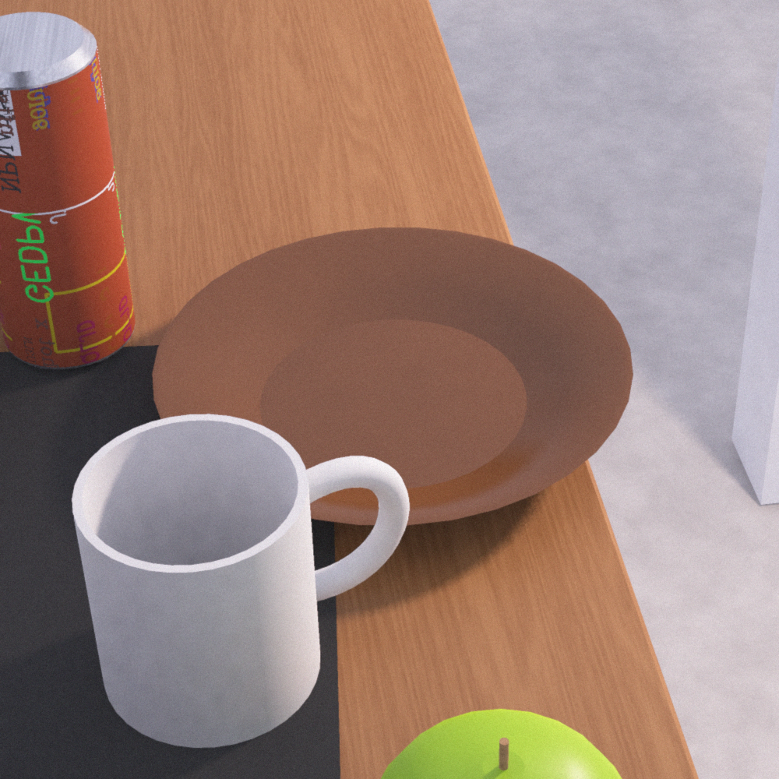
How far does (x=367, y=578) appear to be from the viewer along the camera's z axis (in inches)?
23.96

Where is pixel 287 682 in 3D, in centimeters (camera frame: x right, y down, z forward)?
(-3.2, 9.2, 57.7)

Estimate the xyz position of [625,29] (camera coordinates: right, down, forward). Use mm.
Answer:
(363, -554, 2824)

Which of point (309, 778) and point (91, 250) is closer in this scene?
point (309, 778)

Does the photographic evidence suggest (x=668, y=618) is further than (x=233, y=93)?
Yes

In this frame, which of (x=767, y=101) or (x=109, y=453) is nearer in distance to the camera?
(x=109, y=453)

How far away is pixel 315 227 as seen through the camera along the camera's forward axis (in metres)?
0.805

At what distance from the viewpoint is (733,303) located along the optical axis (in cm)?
226.8

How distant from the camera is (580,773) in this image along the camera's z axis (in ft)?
1.587

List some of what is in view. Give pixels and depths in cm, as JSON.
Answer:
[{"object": "plate", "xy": [407, 364], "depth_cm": 72.0}]

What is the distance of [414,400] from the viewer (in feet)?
2.307

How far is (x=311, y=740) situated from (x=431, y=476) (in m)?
0.126

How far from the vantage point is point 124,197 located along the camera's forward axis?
827 millimetres

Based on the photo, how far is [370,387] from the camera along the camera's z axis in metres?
0.710

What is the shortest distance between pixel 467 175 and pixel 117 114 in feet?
0.583

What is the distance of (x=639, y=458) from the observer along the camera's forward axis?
2.048m

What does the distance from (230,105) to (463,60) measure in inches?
75.38

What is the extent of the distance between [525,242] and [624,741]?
183.3 centimetres
